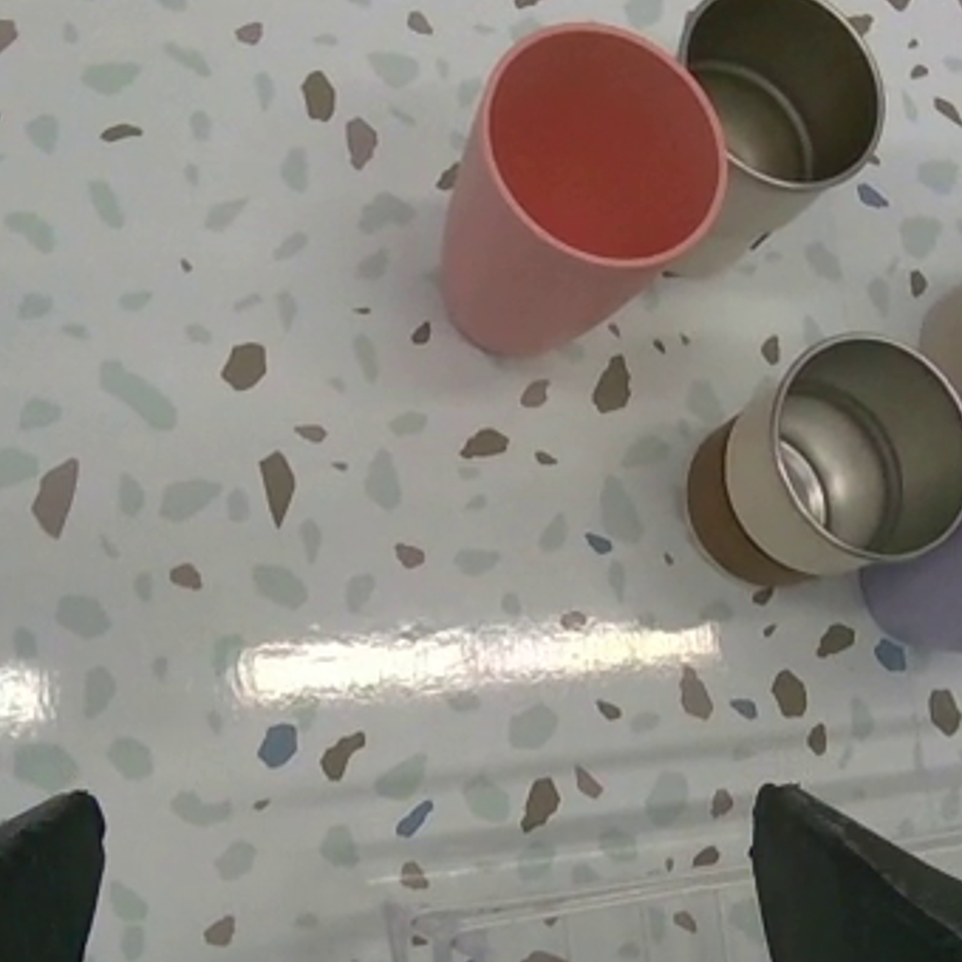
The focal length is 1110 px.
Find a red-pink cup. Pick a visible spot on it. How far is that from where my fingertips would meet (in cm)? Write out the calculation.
Where the fingertips would meet: at (429, 805), depth ≈ 14.8 cm
Red-pink cup: at (595, 168), depth ≈ 38.0 cm
Ahead = object depth − fingertip depth = 38.0 − 14.8 = 23.2 cm
Right of the fingertips ≈ 4.4 cm
Down from the fingertips ≈ -18.1 cm
Total distance = √(ahead² + right² + down²) = √(23.2² + 4.4² + (-18.1)²) = 29.8 cm
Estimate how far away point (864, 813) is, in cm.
43.2
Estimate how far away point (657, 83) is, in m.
0.340
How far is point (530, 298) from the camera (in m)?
0.353
